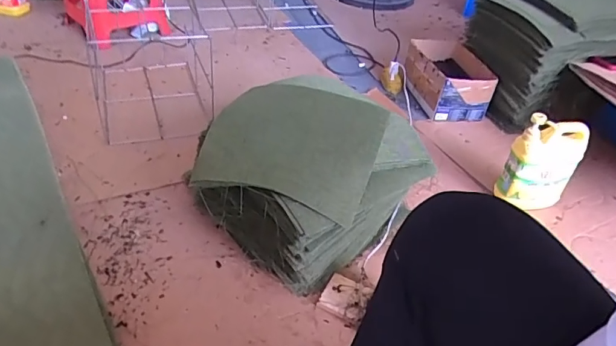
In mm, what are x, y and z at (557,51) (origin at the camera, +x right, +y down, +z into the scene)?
(651, -317, 1193)

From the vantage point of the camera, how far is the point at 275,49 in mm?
1560

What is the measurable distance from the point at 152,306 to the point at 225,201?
226mm

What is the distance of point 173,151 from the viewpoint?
1127 millimetres

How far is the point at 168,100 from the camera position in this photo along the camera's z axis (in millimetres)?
1305

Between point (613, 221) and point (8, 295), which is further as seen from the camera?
point (613, 221)

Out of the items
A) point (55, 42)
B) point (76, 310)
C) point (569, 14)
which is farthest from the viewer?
point (55, 42)

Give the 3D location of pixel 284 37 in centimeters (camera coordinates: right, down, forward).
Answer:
(-8.6, -48.9, 165.1)

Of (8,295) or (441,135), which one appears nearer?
(8,295)

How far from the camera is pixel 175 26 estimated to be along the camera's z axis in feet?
5.52

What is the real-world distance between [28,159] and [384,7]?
60.36 inches

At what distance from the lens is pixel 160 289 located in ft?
2.74

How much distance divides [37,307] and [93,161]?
460 mm

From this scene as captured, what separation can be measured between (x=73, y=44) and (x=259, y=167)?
3.652 ft

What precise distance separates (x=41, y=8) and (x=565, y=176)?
1805 millimetres

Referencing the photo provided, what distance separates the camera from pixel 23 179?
3.086 feet

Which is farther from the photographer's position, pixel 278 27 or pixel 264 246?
pixel 278 27

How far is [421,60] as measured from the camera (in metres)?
1.40

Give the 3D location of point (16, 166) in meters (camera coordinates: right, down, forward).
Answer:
(-0.613, -0.015, 0.963)

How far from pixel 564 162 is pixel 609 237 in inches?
8.49

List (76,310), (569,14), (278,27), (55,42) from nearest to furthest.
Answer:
(76,310) → (569,14) → (55,42) → (278,27)

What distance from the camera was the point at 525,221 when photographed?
36.7 cm

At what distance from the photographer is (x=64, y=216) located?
93.2 centimetres
